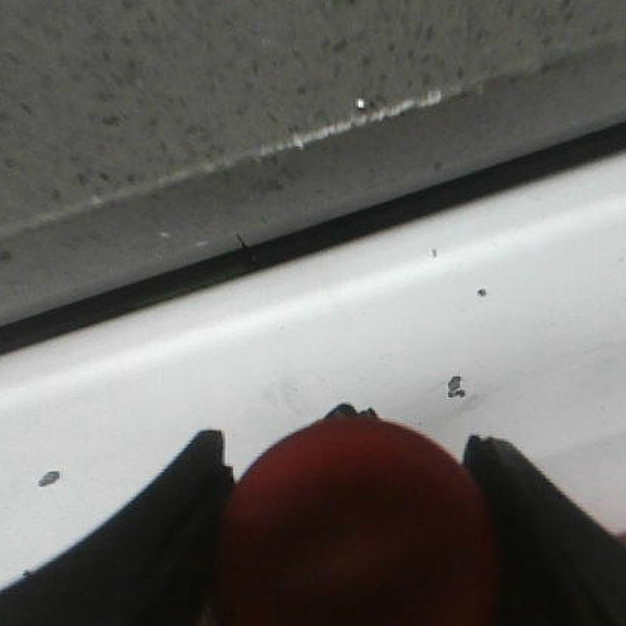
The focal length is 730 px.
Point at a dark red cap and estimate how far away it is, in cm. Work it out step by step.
Position in the image: (359, 558)
Edges: (217, 561), (496, 561)
Size in the image = 496 − 217 = 279 px
Actual size ≈ 3.7 cm
Distance = focal length × actual size / size in the image = 730 × 3.7 / 279 = 9.7 cm
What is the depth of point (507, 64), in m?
0.18
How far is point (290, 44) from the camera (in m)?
0.18
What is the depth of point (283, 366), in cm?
26.2
